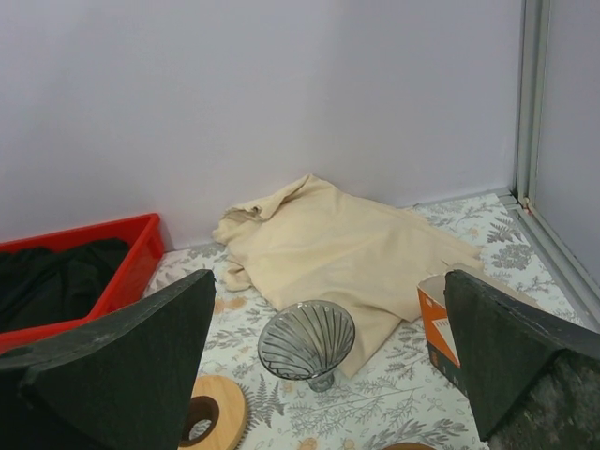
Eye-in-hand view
* **end effector advance needed to reach the box at 442,349:** 0.10 metres
